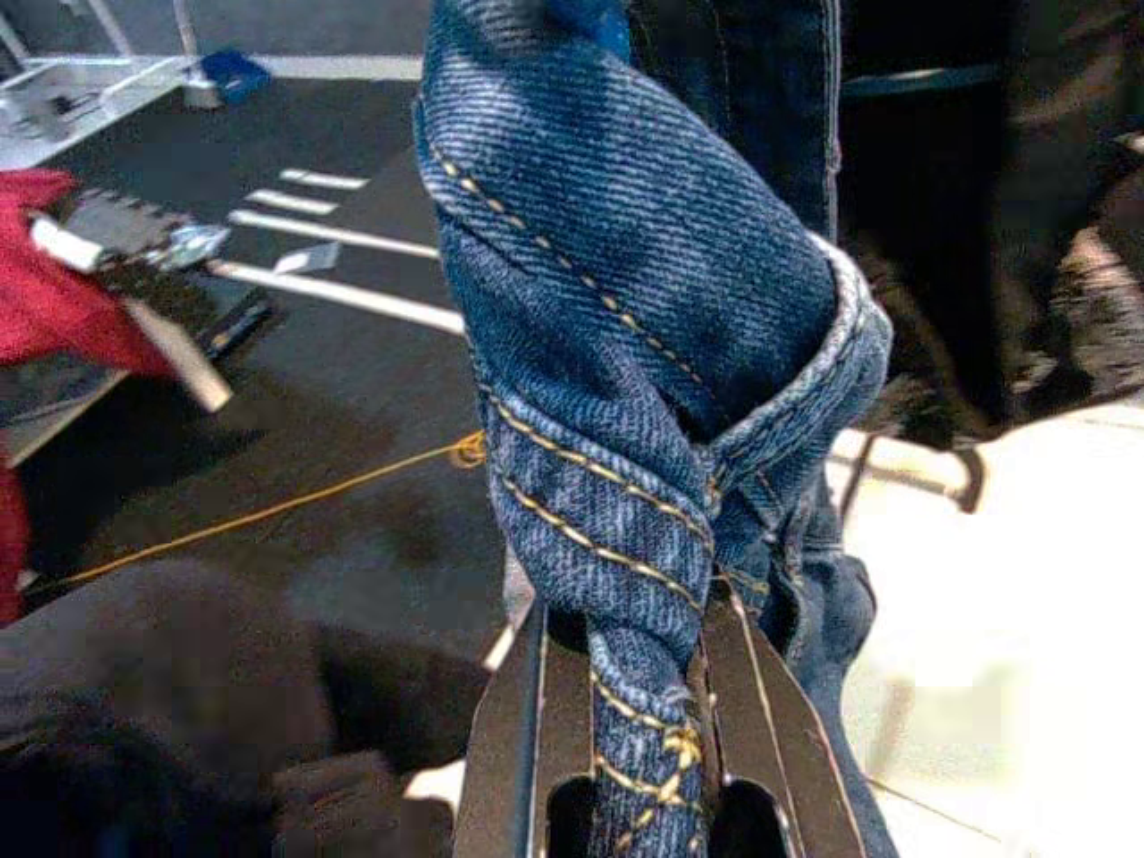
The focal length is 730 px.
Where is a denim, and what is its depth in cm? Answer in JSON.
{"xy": [676, 347], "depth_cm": 8.1}
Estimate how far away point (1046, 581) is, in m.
0.938
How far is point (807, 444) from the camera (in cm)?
9.2
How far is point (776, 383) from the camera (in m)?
0.086
